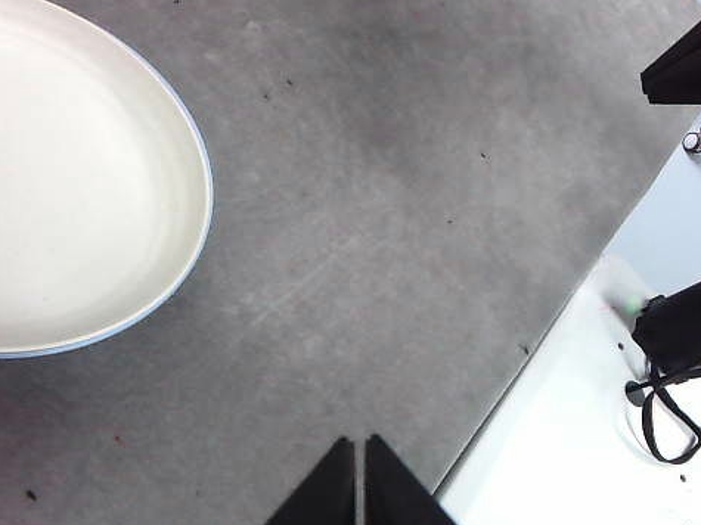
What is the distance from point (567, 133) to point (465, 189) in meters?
0.152

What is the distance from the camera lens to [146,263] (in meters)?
0.330

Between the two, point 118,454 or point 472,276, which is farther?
point 472,276

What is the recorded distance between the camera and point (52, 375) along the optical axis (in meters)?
0.317

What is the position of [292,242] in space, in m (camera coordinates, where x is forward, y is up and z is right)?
(0.414, 0.012, -0.035)

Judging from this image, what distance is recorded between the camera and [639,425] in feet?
1.607

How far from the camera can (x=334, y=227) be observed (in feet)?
1.422

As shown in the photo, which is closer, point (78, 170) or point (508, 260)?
point (78, 170)

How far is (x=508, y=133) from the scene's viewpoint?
560 mm

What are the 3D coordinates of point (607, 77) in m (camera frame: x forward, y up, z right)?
(0.669, 0.182, 0.253)

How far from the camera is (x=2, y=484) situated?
0.951 feet

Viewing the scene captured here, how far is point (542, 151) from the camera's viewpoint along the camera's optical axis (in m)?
0.573

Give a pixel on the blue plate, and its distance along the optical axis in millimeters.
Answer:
[205,223], 322 millimeters

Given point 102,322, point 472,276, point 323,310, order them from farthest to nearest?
point 472,276, point 323,310, point 102,322

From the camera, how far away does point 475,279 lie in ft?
1.560

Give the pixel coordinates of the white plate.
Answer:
(18, 162)

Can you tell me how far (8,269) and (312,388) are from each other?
0.545 feet

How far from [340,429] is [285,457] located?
37 millimetres
